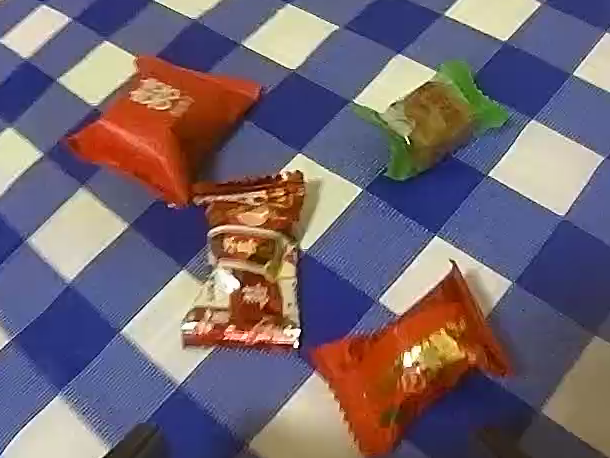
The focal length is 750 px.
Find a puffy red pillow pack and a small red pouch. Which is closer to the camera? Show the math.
Puffy red pillow pack: at (166, 120), depth ≈ 22.6 cm
Small red pouch: at (407, 357), depth ≈ 18.3 cm
Depths: 18.3 < 22.6
Answer: small red pouch
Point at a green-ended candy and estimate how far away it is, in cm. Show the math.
Pixel: (430, 116)
Edges: (415, 89), (452, 154)
Size in the image = √((452 - 415)² + (154 - 89)²) = 75 px
Physical size ≈ 2.4 cm
Depth = focal length · physical size / size in the image = 750 · 2.4 / 75 = 24.0 cm
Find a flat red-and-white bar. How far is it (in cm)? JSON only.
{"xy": [253, 262], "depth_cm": 21.1}
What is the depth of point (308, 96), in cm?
25.6
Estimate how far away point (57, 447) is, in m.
0.203
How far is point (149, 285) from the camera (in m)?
0.227
